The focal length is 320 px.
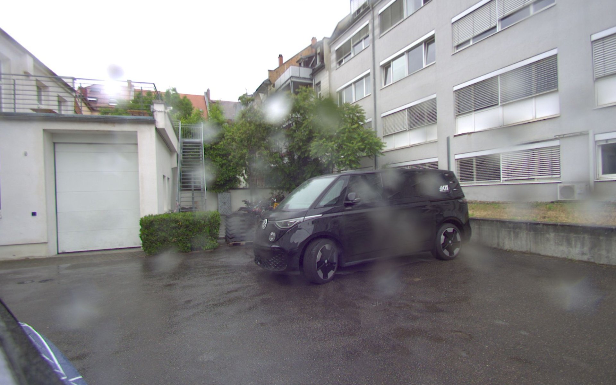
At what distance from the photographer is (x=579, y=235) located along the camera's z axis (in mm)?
5925

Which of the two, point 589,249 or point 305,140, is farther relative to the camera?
point 305,140

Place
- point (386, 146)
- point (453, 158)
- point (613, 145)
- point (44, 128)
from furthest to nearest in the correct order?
point (386, 146) → point (453, 158) → point (613, 145) → point (44, 128)

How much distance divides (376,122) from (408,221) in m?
15.0

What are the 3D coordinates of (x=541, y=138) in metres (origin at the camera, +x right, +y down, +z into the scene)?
(8.49, -1.82, 11.38)

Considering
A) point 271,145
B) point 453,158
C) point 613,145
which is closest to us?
point 613,145

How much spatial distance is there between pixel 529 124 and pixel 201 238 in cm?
1207

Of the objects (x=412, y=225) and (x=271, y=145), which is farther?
(x=271, y=145)

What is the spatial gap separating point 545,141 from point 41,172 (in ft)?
53.3

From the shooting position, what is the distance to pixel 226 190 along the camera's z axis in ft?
71.3

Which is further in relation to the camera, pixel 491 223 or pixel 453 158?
pixel 453 158

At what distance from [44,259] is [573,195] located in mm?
16218

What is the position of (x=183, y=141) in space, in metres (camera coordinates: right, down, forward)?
(-6.80, -2.77, 18.08)

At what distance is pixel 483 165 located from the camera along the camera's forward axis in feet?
54.7

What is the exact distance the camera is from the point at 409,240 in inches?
233

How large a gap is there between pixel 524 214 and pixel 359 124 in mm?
11996

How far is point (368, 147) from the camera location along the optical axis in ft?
53.0

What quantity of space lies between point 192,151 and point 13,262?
12770mm

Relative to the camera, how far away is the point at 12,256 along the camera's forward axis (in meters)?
8.93

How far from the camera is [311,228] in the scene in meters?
5.10

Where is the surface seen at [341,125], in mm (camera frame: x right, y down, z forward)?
(2144, -3591, 18003)

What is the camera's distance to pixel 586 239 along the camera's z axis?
585 centimetres

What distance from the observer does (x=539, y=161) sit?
38.0 ft
